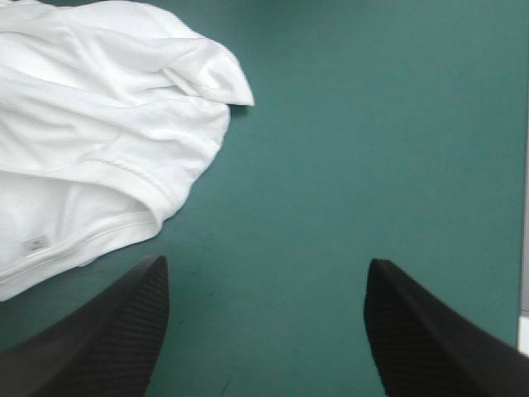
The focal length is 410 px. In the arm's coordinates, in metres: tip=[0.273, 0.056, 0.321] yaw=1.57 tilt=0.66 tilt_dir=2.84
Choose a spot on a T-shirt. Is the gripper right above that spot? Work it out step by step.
T-shirt: pixel (116, 94)
Going straight down, the gripper lands at: (199, 286)
Gap right in the picture ≈ -0.082 m
Gap up in the picture ≈ 0.162 m
Picture right, in the arm's axes = (cos(yaw), sin(yaw)) = (cos(1.57), sin(1.57)) = (0.001, 1.000)
Picture up, in the arm's axes = (-sin(yaw), cos(yaw)) = (-1.000, 0.001)
Move = gap right × picture right + gap up × picture up = -0.082 × (0.001, 1.000) + 0.162 × (-1.000, 0.001) = (-0.162, -0.082) m
New position = tip + move = (0.273, 0.056) + (-0.162, -0.082) = (0.111, -0.026) m
Distance to move = √((-0.162)² + (-0.082)²) = 0.182 m
Lined up (within 0.02 m)? 0.182 ≥ 0.02, so no
